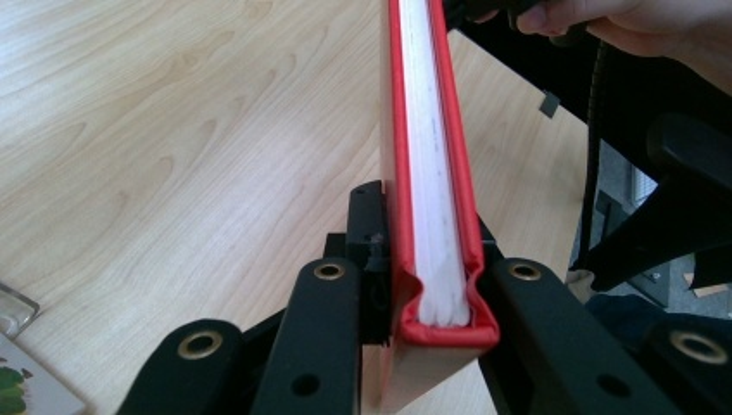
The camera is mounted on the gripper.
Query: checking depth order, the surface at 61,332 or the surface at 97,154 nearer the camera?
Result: the surface at 61,332
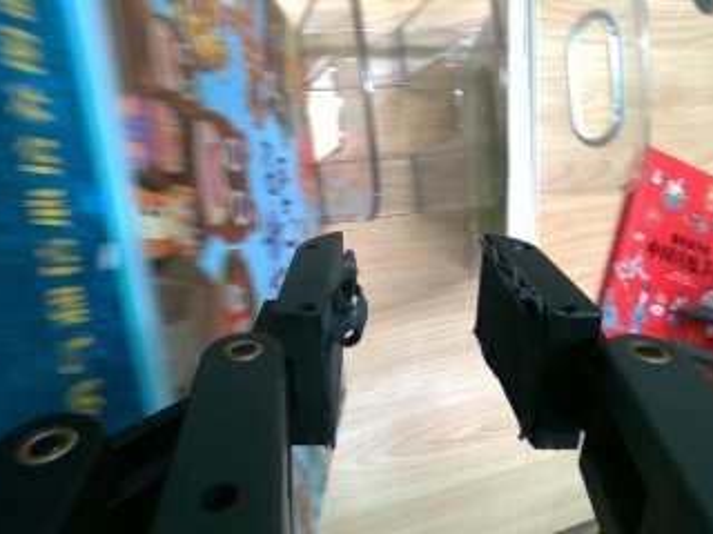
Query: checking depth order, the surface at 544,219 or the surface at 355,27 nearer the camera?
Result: the surface at 355,27
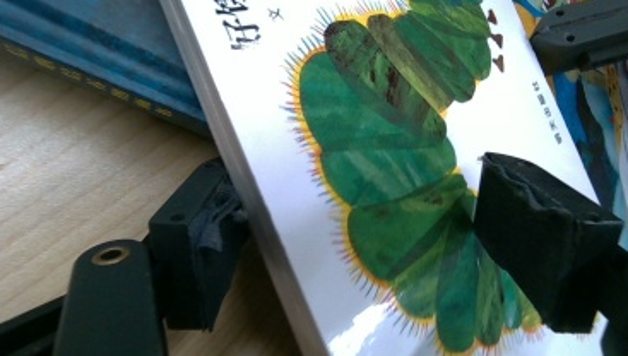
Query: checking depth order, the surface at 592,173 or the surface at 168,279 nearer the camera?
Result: the surface at 168,279
